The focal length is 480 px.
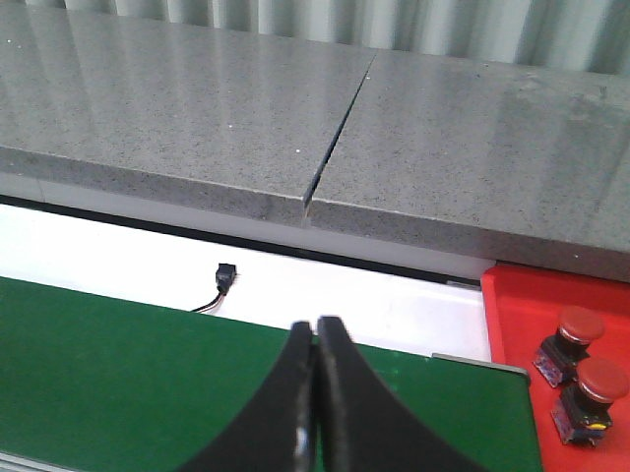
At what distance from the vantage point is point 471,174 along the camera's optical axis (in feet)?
1.972

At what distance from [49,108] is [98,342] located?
44.2 cm

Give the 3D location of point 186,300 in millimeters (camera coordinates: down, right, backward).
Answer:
(84, -139, -536)

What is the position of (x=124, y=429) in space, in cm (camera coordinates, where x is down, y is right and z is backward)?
(14.2, -13.0, -33.8)

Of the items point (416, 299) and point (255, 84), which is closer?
point (416, 299)

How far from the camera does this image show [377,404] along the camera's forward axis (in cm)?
7.6

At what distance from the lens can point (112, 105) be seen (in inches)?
28.05

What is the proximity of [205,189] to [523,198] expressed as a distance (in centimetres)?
36.7

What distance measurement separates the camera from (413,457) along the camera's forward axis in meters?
0.061

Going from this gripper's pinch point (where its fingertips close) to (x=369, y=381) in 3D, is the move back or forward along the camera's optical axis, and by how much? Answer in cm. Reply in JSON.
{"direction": "back", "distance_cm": 3.3}

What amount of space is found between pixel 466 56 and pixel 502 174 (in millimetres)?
509

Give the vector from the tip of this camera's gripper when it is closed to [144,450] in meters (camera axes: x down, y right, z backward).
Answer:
(0.119, -0.115, -0.210)

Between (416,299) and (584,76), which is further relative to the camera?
(584,76)

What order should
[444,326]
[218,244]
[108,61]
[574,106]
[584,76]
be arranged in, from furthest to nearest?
[584,76] → [108,61] → [574,106] → [218,244] → [444,326]

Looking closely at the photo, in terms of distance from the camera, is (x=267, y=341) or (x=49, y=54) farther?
(x=49, y=54)

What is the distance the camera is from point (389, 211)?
1.727 feet

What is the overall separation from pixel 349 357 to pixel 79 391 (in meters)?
0.336

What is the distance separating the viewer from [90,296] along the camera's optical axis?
1.426 feet

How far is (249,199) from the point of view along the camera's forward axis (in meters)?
0.555

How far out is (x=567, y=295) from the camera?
539mm

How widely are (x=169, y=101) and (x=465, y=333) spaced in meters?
0.528

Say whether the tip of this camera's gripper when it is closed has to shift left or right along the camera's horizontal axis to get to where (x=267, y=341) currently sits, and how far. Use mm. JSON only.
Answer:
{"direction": "left", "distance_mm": 40}

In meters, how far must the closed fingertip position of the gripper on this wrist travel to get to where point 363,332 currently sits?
0.406

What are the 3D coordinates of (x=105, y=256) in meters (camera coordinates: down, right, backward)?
(0.038, -0.250, -0.590)

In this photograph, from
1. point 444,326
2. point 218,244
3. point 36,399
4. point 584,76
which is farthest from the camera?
point 584,76

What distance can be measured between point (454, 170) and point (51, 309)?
1.521 ft

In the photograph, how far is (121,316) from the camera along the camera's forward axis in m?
0.419
